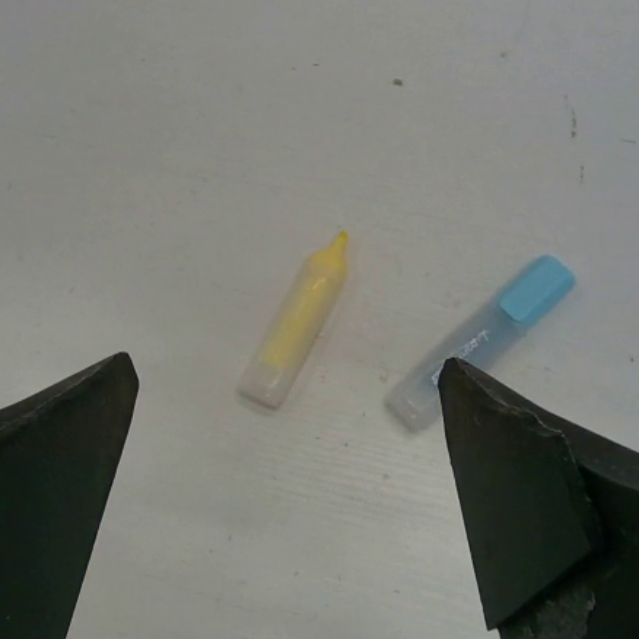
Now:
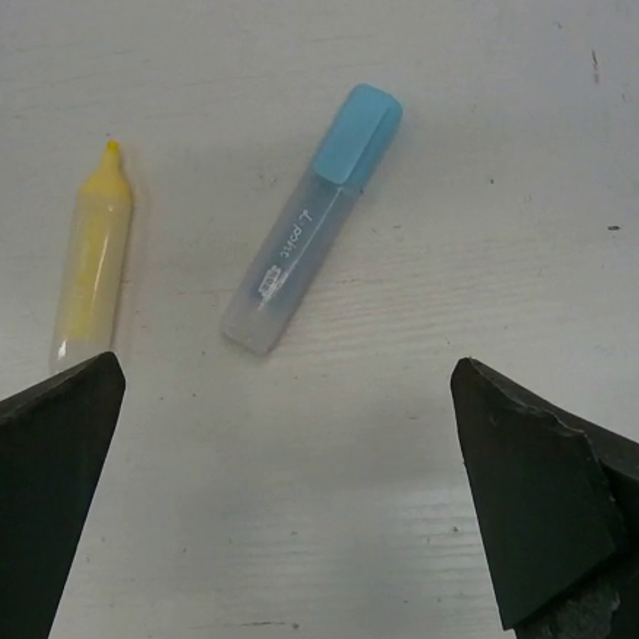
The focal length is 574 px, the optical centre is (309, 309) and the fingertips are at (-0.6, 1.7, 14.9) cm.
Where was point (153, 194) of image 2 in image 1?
[361, 281]
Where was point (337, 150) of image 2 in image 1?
[521, 295]
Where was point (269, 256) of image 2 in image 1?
[446, 355]
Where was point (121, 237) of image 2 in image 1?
[328, 303]
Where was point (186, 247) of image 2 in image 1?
[374, 328]
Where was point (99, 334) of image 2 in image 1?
[289, 370]
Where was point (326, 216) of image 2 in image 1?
[496, 341]
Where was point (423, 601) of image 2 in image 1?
out of view
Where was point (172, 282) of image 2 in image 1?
[355, 351]
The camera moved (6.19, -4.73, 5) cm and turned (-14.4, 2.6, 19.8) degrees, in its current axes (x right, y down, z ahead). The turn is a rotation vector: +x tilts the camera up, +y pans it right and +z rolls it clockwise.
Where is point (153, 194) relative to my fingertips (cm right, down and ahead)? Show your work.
Same point in image 1: (361, 281)
Lens distortion: small
With the camera's turn undone = (361, 281) rotated by (14.4, -2.6, -19.8) degrees = (298, 122)
Disparity in x = 298 - 153 = 145 px
Pixels from centre = 298 - 309 = -11 px
Depth = (focal length × move right - pixels from centre × move ahead) / disparity = (574 × 6.19 - (-11) × 5) / 145 = (3553.06 - (-55)) / 145 = 3608.06 / 145 = 24.9 cm
Right of the camera = (x - centre x) × depth / focal length = (153 - 309) × 24.9 / 574 = -6.8 cm
Down from the camera = (y - centre y) × depth / focal length = (194 - 309) × 24.9 / 574 = -5.0 cm
From the fingertips = (right, down, depth) - fingertips = (-6.8, -5.0, 24.9) - (-0.6, 1.7, 14.9) = (-6.2, -6.7, 10.0) cm
If I closed now, would that point be between the fingertips? no
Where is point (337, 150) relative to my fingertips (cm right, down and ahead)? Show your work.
Same point in image 1: (521, 295)
Lens distortion: small
With the camera's turn undone = (521, 295) rotated by (14.4, -2.6, -19.8) degrees = (460, 80)
Disparity in x = 460 - 337 = 123 px
Pixels from centre = 460 - 309 = 151 px
Depth = (focal length × move right - pixels from centre × move ahead) / disparity = (574 × 6.19 - 151 × 5) / 123 = (3553.06 - 755) / 123 = 2798.06 / 123 = 22.7 cm
Right of the camera = (x - centre x) × depth / focal length = (337 - 309) × 22.7 / 574 = 1.1 cm
Down from the camera = (y - centre y) × depth / focal length = (150 - 309) × 22.7 / 574 = -6.3 cm
From the fingertips = (right, down, depth) - fingertips = (1.1, -6.3, 22.7) - (-0.6, 1.7, 14.9) = (1.7, -8.0, 7.8) cm
If I closed now, would that point be between the fingertips? no
